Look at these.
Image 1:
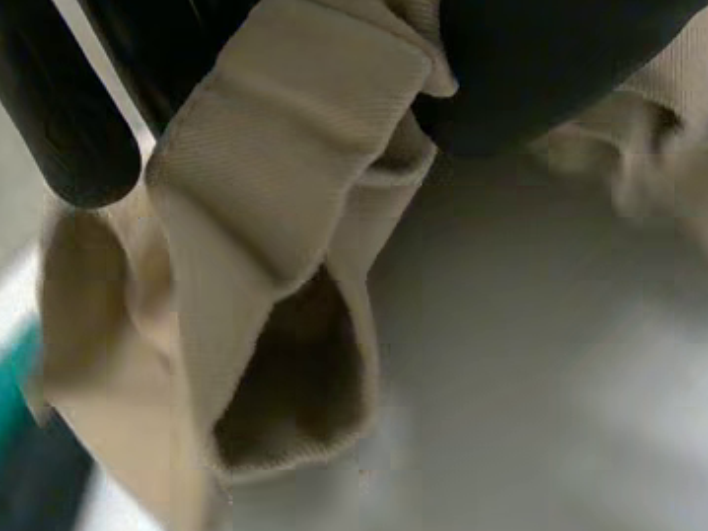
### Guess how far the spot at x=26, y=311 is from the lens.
about 529 mm

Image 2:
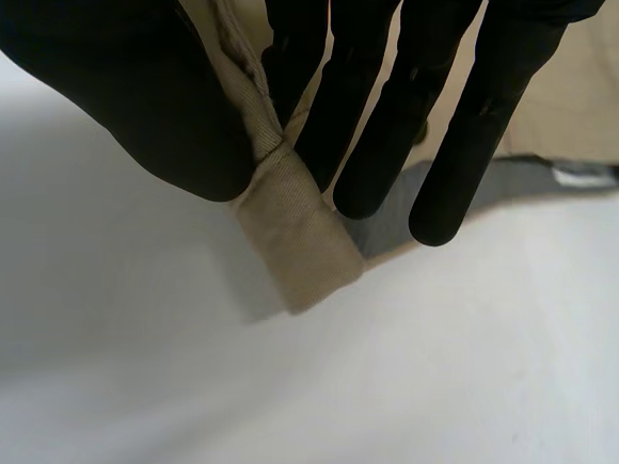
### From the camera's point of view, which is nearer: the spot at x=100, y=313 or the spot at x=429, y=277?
the spot at x=100, y=313

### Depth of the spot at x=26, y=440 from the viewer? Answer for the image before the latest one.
about 335 mm

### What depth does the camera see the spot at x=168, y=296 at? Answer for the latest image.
about 207 mm

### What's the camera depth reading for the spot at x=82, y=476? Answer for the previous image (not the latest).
about 318 mm

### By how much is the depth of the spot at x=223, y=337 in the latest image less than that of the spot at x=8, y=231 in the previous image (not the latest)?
401 mm

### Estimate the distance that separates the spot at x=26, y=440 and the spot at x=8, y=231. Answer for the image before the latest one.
about 330 mm

